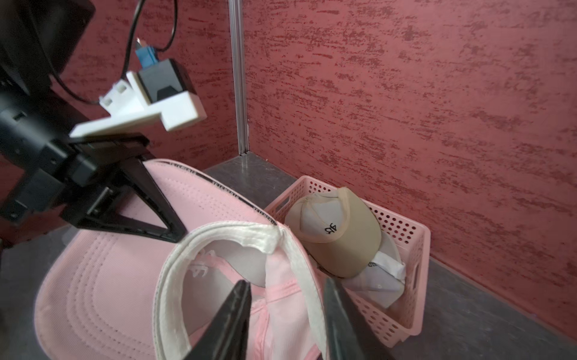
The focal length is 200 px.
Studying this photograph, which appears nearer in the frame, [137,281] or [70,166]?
[70,166]

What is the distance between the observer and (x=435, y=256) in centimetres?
52.7

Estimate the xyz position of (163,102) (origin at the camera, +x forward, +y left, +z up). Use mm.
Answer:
(157, 94, 53)

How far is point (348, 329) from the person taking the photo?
0.215 ft

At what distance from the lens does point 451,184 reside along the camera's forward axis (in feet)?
1.461

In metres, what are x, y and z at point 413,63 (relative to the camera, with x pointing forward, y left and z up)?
(0.416, -0.265, 0.216)

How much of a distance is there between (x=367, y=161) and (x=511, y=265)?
355 mm

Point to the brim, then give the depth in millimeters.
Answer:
(93,295), 181 millimeters

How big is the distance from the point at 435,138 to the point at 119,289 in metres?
0.567

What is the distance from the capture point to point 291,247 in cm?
17.9

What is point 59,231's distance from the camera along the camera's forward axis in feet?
1.647

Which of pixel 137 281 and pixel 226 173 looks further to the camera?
pixel 226 173

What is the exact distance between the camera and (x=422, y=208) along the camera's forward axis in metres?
0.506

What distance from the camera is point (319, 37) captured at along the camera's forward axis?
0.532 m

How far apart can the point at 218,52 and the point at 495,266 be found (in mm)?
951

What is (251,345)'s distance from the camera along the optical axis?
0.208ft

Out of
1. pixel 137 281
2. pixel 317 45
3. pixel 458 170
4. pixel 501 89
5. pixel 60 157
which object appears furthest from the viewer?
pixel 317 45

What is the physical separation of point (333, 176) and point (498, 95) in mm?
401

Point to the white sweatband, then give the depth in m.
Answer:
(236, 232), 0.187 m
